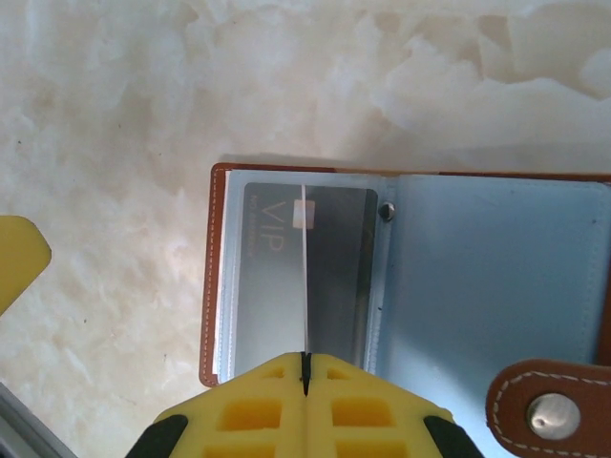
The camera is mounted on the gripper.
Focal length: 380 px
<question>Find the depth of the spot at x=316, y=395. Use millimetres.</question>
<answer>70 millimetres</answer>
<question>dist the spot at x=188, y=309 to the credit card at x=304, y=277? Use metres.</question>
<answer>0.077 metres</answer>
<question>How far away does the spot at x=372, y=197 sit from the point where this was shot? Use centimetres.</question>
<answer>13.0 centimetres</answer>
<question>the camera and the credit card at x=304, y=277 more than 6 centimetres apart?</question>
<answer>yes</answer>
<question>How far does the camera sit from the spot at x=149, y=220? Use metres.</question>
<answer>0.194 metres</answer>
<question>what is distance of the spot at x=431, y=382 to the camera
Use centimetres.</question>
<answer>11.2 centimetres</answer>
